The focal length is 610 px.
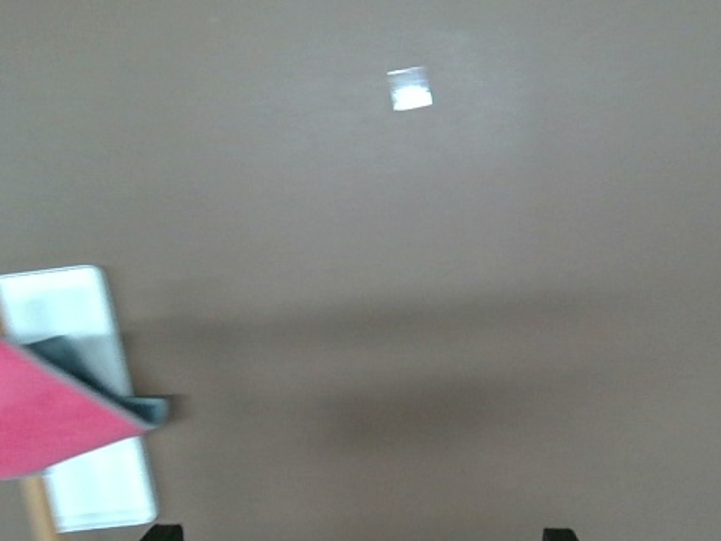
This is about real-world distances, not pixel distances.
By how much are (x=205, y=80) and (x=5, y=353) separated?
255 mm

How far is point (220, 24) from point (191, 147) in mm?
100

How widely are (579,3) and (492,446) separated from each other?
373 mm

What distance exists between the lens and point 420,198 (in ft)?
1.652

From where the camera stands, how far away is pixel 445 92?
1.609ft

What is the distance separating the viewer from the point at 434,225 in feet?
1.657

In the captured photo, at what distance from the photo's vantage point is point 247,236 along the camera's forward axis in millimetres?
522

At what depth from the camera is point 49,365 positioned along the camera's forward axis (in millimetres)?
447

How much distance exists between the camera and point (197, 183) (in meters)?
0.520

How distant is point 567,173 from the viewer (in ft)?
1.605

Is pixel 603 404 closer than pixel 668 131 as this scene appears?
No

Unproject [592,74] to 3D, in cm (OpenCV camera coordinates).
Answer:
(18.4, -15.6, 47.7)

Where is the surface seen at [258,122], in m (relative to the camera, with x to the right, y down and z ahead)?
(-0.082, -0.120, 0.508)

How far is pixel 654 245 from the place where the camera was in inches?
19.27

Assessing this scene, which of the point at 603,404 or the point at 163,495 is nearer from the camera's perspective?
the point at 603,404

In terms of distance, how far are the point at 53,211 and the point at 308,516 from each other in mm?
350

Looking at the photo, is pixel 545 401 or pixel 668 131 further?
pixel 545 401
